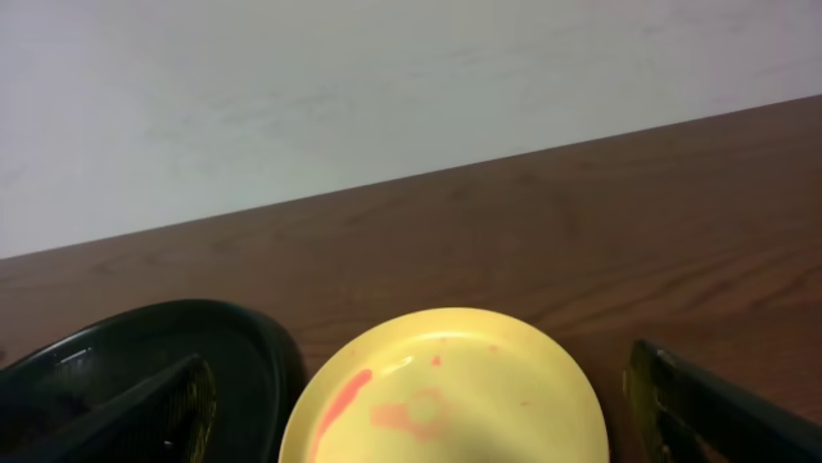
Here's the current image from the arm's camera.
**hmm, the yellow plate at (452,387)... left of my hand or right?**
right

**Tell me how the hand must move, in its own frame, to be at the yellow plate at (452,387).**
right: 3.0cm, down: 14.1cm, forward: 13.9cm

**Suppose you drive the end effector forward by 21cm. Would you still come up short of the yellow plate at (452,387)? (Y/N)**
N

